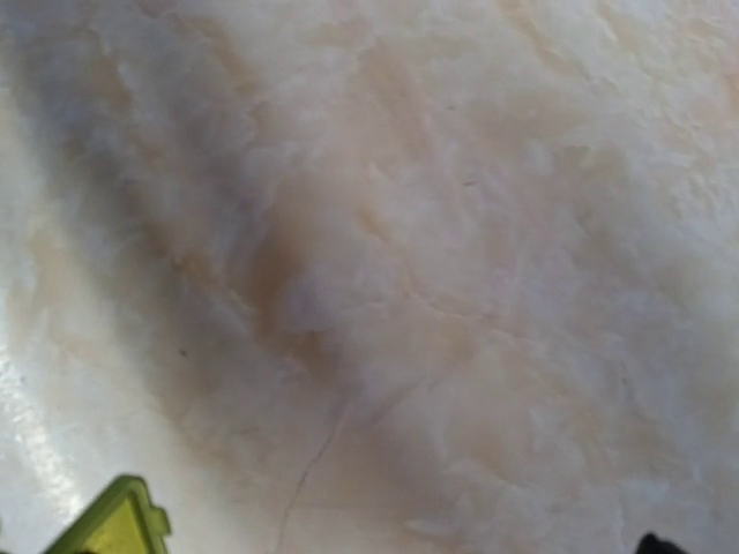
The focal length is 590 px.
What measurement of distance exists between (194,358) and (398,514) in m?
0.098

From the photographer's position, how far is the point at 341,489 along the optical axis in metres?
0.215

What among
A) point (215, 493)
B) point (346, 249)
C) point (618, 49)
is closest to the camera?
point (215, 493)

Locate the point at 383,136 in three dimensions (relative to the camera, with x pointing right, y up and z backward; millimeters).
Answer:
(9, 61, -249)

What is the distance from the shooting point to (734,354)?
25.1cm

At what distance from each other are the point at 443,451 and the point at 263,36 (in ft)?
0.639

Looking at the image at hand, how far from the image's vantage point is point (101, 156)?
0.756 feet

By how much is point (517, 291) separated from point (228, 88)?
0.151 m

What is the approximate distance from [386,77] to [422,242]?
78 millimetres

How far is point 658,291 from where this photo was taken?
0.827ft

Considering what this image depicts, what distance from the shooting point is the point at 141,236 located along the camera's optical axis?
0.226m

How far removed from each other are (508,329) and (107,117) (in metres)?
0.191

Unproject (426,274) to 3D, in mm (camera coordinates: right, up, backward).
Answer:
(26, 1, -238)

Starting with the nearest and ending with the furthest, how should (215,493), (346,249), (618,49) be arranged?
(215,493), (346,249), (618,49)

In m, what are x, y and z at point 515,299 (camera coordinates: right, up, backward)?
(0.063, -0.009, -0.241)

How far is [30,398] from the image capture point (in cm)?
20.6

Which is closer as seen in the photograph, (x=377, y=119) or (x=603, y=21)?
(x=377, y=119)

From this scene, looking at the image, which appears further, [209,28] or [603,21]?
[603,21]

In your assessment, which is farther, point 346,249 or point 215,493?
point 346,249

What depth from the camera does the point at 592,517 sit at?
0.225 m

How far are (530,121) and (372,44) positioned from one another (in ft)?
0.266

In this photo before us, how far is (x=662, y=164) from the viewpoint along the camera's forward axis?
268 millimetres

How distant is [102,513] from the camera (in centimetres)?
9.3
